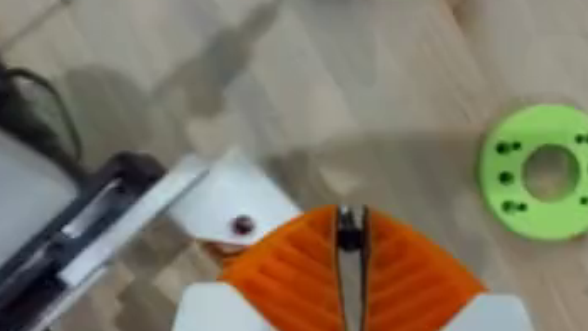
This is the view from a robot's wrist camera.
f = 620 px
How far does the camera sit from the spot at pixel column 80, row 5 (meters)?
0.440 m

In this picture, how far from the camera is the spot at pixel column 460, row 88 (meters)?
0.411 m

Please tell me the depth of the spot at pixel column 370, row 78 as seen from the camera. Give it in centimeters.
41.8 cm

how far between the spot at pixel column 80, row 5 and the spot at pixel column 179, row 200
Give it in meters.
0.243 m

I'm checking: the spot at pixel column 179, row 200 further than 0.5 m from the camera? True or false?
false

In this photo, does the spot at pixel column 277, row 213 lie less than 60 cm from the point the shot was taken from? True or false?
true

